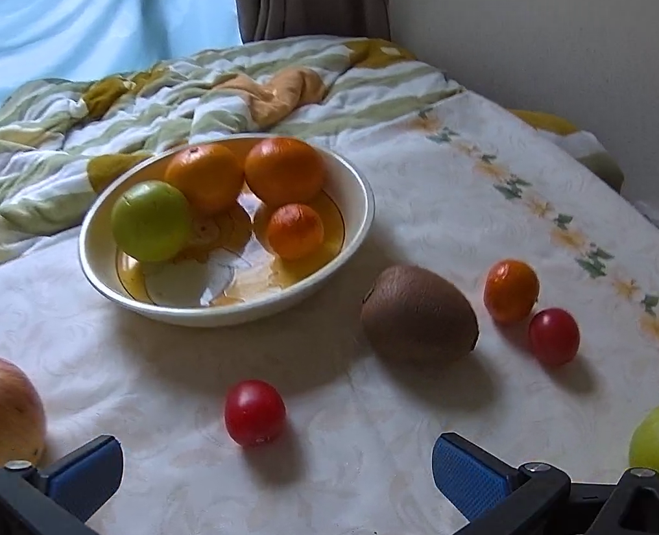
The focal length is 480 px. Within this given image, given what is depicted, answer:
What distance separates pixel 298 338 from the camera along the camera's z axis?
274 millimetres

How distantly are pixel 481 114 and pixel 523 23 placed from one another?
2.102 ft

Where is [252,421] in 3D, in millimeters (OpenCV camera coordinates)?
(-35, 71, 214)

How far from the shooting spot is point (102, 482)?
109 mm

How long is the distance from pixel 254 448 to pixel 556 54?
0.988 meters

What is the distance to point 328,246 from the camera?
32.0 cm

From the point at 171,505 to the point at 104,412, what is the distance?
70 mm

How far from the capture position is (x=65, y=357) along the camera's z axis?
26.4cm

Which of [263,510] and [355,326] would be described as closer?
[263,510]

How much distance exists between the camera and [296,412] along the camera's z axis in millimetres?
238

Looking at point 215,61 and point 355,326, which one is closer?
point 355,326

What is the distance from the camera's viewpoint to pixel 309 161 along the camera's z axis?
33.8 centimetres

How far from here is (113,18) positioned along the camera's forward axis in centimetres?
124.2

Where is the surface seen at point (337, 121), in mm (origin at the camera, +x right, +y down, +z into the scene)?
(19, -275, 885)

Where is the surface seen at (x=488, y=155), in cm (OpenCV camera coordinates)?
(14.8, -10.5, 42.6)

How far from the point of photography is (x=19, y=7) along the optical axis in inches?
41.90

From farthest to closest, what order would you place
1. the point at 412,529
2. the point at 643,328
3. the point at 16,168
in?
the point at 16,168, the point at 643,328, the point at 412,529

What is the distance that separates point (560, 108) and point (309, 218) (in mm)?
867

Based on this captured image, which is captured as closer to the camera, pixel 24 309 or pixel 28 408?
pixel 28 408

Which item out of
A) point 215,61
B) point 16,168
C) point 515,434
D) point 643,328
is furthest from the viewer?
point 215,61

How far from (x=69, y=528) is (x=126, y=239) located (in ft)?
0.818

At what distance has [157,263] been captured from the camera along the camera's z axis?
315 mm

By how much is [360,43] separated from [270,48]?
0.779ft
